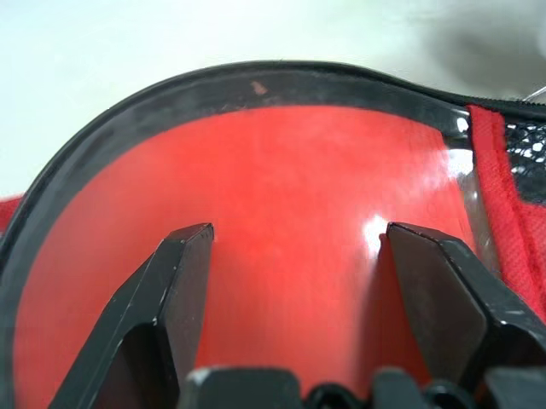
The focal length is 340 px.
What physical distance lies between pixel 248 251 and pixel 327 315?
3.1cm

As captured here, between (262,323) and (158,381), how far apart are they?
3.8 centimetres

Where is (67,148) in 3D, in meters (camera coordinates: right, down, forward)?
(-0.075, -0.022, 0.123)

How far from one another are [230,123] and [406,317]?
9.4 centimetres

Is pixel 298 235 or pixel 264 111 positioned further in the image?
pixel 264 111

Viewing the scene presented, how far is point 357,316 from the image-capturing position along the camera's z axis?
0.097 metres

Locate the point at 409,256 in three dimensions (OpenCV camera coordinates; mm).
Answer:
(37, 13, 90)

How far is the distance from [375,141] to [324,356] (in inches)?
3.12

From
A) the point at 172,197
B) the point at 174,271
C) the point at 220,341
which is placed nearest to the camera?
the point at 174,271

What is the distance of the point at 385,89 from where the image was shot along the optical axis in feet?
0.447

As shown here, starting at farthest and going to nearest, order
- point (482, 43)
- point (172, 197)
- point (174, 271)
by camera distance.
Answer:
point (482, 43), point (172, 197), point (174, 271)

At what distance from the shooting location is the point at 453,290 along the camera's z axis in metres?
0.067

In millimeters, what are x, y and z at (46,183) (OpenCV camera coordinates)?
(-79, -8, 117)

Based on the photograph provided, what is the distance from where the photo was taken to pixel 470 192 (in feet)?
0.374

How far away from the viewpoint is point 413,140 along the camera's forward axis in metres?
0.126

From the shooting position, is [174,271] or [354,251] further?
[354,251]

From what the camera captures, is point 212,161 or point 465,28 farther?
point 465,28

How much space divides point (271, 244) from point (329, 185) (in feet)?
0.100

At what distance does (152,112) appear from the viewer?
13.4cm

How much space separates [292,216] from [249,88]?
0.061 meters

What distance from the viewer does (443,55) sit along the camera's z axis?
18.0 centimetres

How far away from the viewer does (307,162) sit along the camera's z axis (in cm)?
12.4

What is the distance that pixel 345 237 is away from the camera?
0.108 meters
